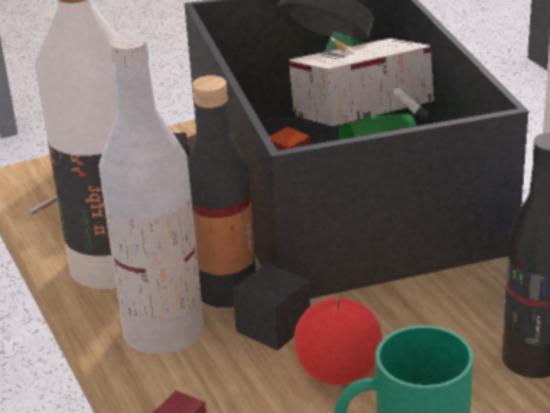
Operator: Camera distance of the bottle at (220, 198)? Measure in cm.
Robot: 112.8 cm
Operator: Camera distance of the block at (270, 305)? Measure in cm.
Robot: 110.9 cm
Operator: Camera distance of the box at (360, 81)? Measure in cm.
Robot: 127.6 cm
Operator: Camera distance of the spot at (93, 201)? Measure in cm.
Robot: 117.7 cm
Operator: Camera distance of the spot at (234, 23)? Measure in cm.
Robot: 143.6 cm
